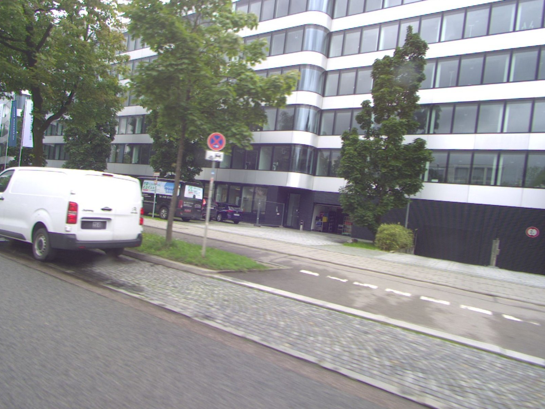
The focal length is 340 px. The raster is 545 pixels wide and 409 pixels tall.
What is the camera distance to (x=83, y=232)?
255 inches

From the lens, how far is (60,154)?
46.0 metres

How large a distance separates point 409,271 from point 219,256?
5.56 metres

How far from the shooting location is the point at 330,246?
14.6m

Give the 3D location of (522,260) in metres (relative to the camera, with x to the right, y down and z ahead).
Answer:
(15.26, 3.32, 21.24)

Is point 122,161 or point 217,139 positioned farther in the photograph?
point 122,161

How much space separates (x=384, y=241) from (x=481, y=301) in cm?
975

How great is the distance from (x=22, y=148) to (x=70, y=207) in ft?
139

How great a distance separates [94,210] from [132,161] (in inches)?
1324

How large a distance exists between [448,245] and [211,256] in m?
20.1

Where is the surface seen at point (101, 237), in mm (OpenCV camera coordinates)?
(-3537, 661, 6769)

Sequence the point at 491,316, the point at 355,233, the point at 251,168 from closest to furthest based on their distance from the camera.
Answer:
the point at 491,316 < the point at 355,233 < the point at 251,168

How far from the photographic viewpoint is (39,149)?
12753 mm

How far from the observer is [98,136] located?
33568 mm

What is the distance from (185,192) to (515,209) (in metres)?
20.1

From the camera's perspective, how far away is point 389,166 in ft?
58.7

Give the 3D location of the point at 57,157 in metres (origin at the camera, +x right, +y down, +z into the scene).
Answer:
(-30.21, -6.28, 46.00)

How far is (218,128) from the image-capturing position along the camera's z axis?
875 centimetres

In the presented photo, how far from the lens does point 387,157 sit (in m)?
20.0

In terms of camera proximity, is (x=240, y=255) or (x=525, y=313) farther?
(x=240, y=255)

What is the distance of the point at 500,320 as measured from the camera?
20.0ft

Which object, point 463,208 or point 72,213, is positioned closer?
point 72,213

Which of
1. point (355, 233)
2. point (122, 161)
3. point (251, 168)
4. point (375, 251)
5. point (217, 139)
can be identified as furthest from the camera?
point (122, 161)
